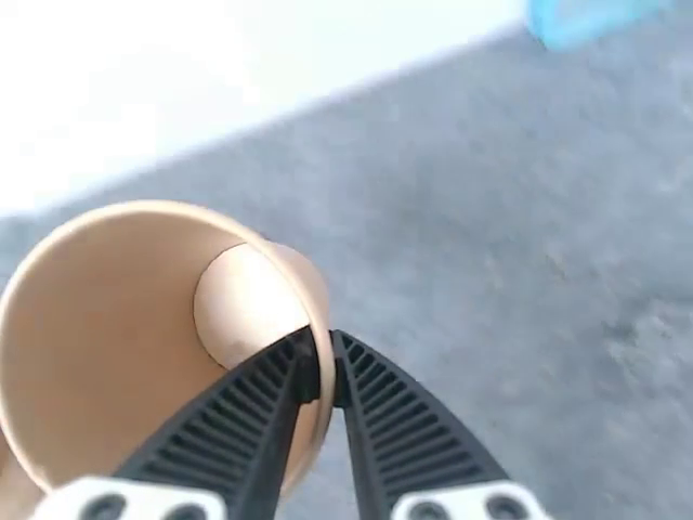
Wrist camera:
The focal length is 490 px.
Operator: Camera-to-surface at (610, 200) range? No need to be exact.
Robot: 34 centimeters
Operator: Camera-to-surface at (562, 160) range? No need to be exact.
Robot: 36 centimeters
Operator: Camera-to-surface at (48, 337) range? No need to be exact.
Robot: 14 centimeters
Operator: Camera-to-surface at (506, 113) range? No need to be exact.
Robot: 38 centimeters
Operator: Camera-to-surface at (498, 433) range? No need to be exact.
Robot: 30 centimeters
